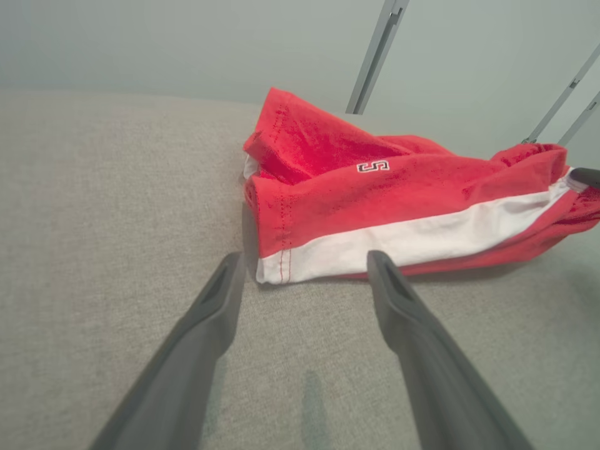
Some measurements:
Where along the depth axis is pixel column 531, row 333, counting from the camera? 22.5cm.
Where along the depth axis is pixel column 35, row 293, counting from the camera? 13.9cm.
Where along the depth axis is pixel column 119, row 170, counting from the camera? 21.4cm.
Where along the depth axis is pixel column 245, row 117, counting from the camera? 34.7cm.
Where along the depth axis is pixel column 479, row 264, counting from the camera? 21.5cm.
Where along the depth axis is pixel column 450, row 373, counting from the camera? 6.1cm.
